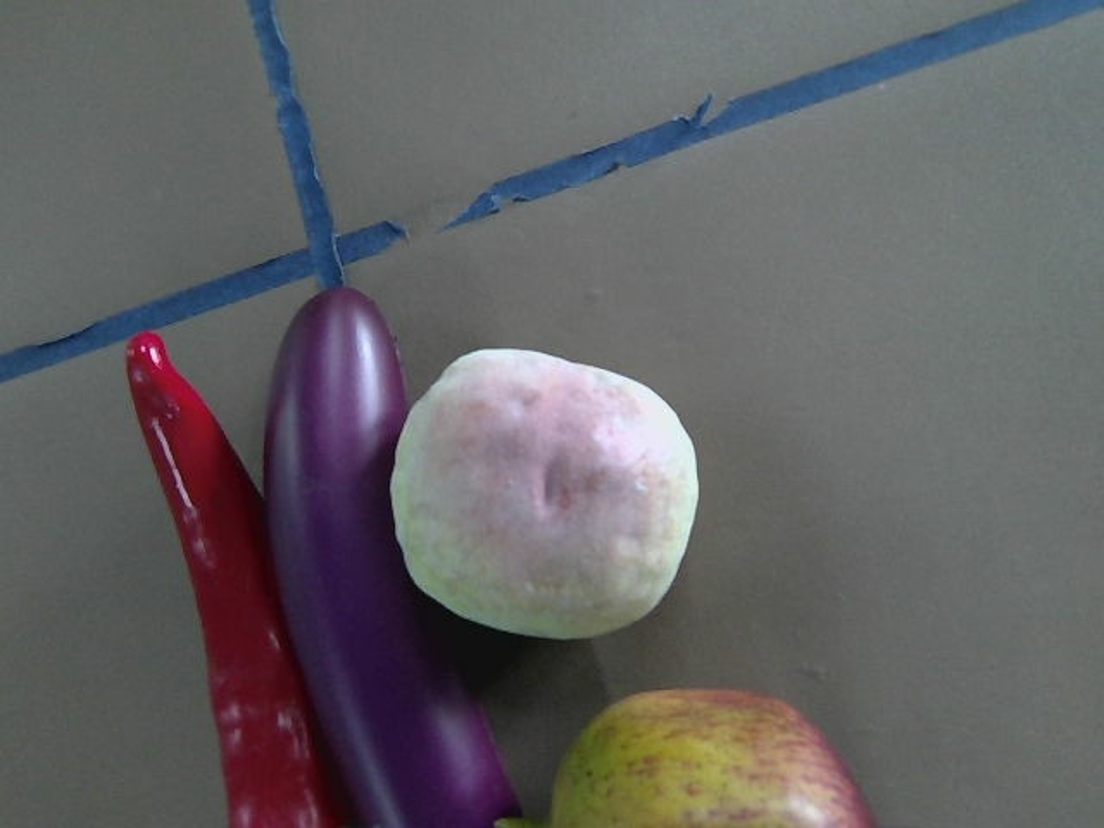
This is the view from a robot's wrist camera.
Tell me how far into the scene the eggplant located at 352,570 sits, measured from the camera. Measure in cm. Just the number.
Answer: 21.3
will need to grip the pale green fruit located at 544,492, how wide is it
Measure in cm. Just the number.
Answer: 7.4
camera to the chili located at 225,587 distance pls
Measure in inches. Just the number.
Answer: 9.1
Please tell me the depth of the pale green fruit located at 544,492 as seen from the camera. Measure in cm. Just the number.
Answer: 18.1
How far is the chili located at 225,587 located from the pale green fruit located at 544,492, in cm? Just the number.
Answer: 11.1
